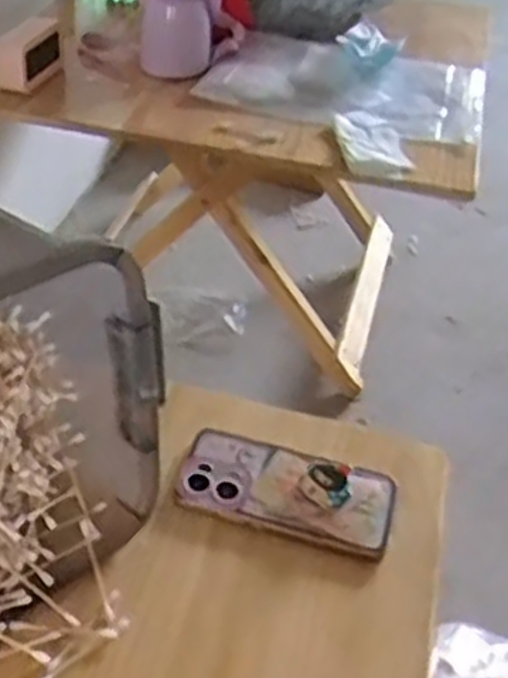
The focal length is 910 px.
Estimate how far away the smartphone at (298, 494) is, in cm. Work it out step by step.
Edges: (176, 467), (391, 525)
Physical size across the line of sight ≈ 17.2 cm
Size in the image = sqrt((391 - 176)^2 + (525 - 467)^2) = 223 px
Distance from the camera = focal length * physical size / size in the image = 910 * 17.2 / 223 = 70.2 cm
